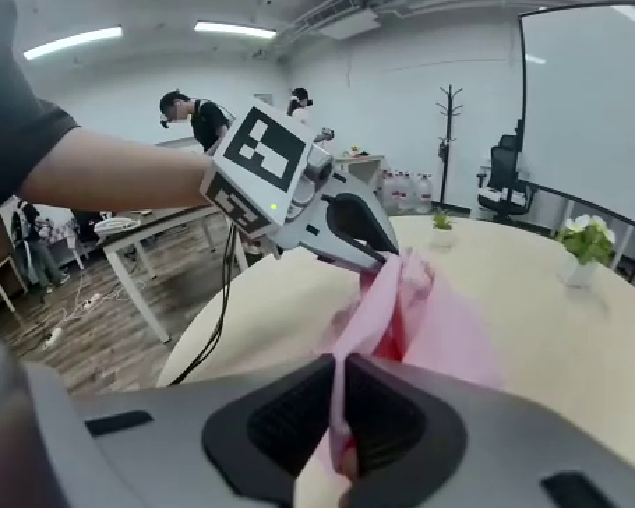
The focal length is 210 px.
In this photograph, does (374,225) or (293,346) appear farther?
(293,346)

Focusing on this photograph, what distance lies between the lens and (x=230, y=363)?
255 millimetres

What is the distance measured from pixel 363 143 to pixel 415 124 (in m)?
1.021

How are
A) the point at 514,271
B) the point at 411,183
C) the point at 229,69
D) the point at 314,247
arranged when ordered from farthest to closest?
1. the point at 229,69
2. the point at 411,183
3. the point at 514,271
4. the point at 314,247

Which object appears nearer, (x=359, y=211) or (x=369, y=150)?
(x=359, y=211)

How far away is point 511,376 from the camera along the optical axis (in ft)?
0.542

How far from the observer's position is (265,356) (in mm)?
260

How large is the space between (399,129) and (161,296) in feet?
12.205

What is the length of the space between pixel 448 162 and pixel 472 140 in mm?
446

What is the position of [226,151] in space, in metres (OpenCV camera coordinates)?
(-0.059, -0.064, 0.122)

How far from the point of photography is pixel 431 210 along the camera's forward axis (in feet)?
9.112

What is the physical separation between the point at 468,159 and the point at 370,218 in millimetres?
3022

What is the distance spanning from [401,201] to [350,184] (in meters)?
3.083

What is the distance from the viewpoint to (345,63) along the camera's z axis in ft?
9.767

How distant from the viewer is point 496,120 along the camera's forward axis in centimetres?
175.3

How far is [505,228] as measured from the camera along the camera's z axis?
512 millimetres

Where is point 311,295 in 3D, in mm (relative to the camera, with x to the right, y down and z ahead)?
(-10, 71, 362)

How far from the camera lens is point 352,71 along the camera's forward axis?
2.962 metres

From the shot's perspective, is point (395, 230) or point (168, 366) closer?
point (168, 366)

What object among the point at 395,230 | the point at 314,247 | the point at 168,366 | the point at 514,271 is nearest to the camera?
the point at 314,247

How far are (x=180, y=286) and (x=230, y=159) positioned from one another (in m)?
2.173

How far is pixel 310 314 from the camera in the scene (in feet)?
1.053

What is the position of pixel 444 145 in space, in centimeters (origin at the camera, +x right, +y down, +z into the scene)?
(164.5, -144.5, 229.4)
